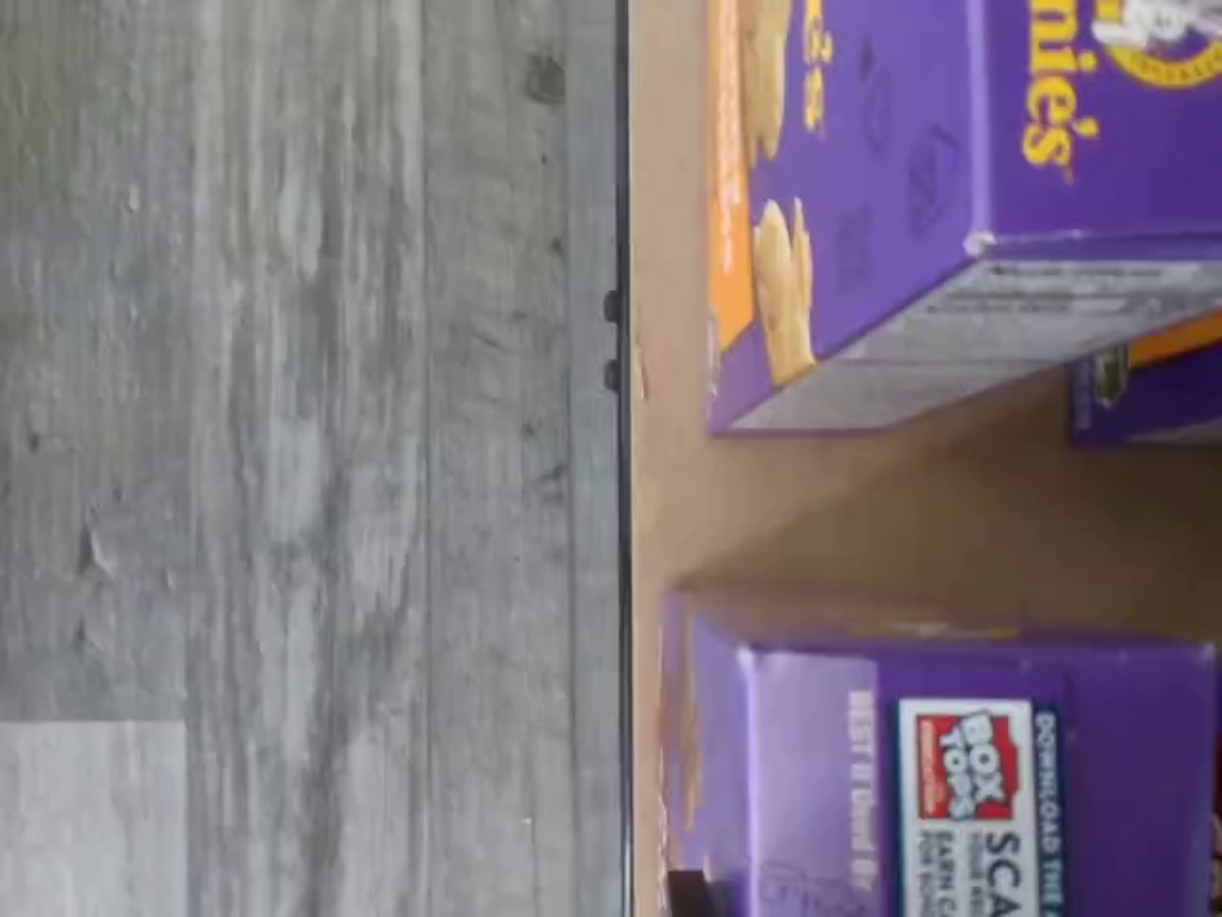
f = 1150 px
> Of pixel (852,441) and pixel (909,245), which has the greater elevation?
pixel (909,245)
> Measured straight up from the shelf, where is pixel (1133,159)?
8.0 in
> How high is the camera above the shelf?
12.5 in
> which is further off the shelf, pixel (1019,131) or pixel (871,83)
pixel (1019,131)
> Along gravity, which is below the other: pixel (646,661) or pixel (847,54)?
pixel (646,661)
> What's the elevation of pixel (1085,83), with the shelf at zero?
8.0 in
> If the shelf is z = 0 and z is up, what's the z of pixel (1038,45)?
8.0 in
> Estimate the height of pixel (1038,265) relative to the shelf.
7.7 in
